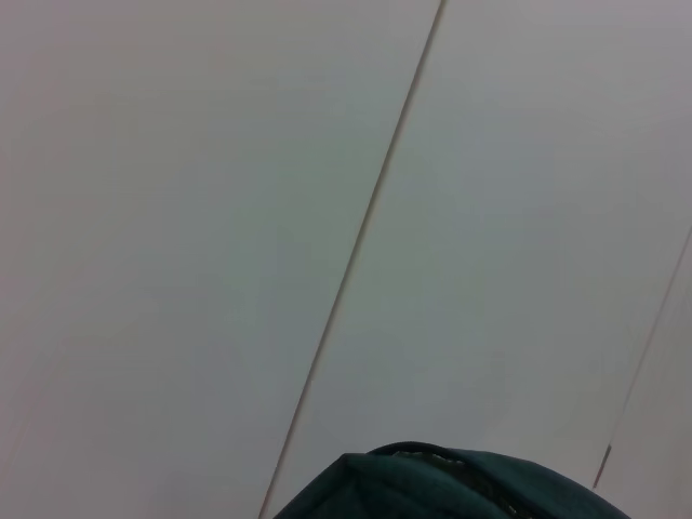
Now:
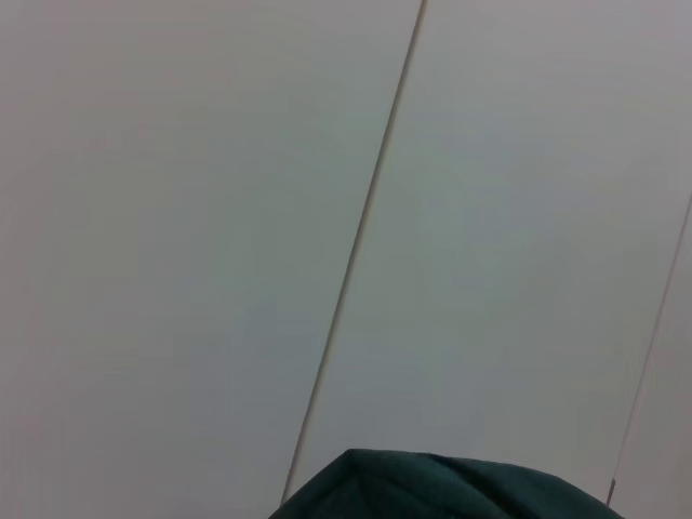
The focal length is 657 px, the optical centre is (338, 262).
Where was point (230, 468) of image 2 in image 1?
[242, 396]
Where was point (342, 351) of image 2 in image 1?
[357, 292]
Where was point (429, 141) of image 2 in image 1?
[459, 86]
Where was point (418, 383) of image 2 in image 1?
[429, 330]
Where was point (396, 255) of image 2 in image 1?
[417, 201]
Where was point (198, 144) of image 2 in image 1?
[230, 68]
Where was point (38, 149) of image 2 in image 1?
[72, 58]
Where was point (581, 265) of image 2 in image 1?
[598, 228]
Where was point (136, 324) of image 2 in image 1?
[159, 246]
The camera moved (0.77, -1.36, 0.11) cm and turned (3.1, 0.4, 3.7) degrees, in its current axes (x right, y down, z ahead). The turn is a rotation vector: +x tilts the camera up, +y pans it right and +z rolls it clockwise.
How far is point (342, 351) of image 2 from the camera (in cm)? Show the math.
Same point in image 1: (357, 292)
Lens distortion: small
Corrected for the turn = (357, 292) rotated by (-3.1, -0.4, -3.7) degrees = (356, 327)
Shift in y = 327 - 351 = -24 px
Pixels from centre = 327 - 262 = 65 px
Depth = (focal length * move down - pixels from centre * move ahead) / shift = (657 * (-1.36) - 65 * 0.11) / (-24) = (-893.52 - 7.15) / (-24) = -900.67 / (-24) = 37.5 cm
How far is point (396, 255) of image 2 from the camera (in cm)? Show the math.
Same point in image 1: (417, 201)
Lens distortion: small
Corrected for the turn = (417, 201) rotated by (-3.1, -0.4, -3.7) degrees = (409, 232)
Shift in y = 232 - 255 = -23 px
Pixels from centre = 232 - 262 = -30 px
Depth = (focal length * move down - pixels from centre * move ahead) / shift = (657 * (-1.36) - (-30) * 0.11) / (-23) = (-893.52 - (-3.3)) / (-23) = -890.22 / (-23) = 38.7 cm
